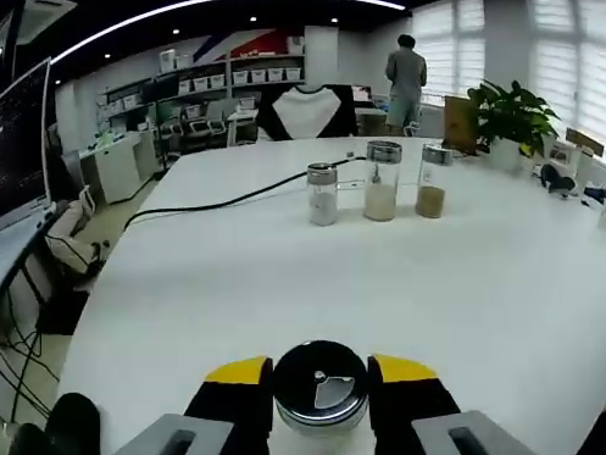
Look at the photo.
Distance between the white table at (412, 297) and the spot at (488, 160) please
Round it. approx. 99 cm
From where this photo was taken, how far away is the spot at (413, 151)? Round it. approx. 88 cm
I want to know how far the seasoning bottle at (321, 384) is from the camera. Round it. approx. 9 cm
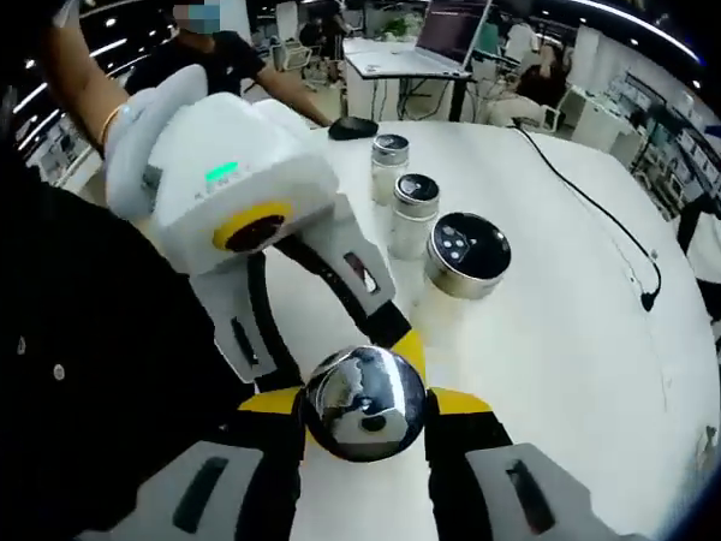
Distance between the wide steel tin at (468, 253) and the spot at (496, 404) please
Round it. approx. 16 cm
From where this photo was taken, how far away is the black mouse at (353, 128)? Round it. approx. 44 cm
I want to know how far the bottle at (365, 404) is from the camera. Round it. approx. 10 cm
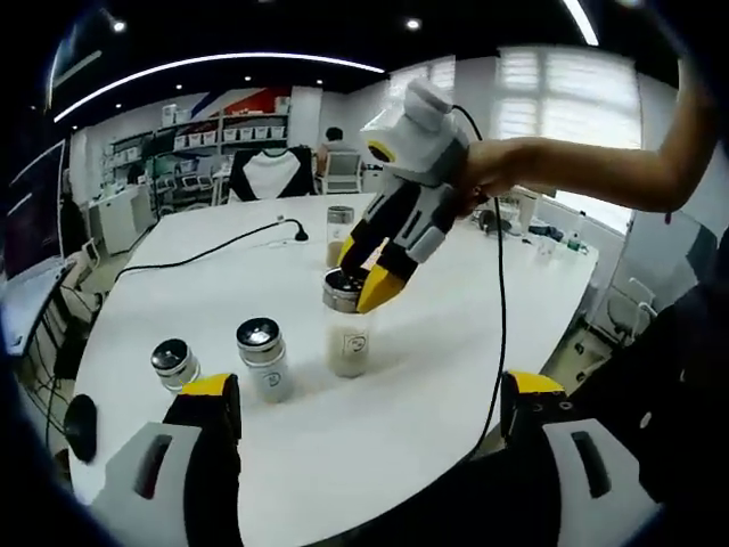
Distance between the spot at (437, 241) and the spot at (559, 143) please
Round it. approx. 17 cm
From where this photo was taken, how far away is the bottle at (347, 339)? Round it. approx. 24 cm
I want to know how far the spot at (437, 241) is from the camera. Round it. approx. 19 cm
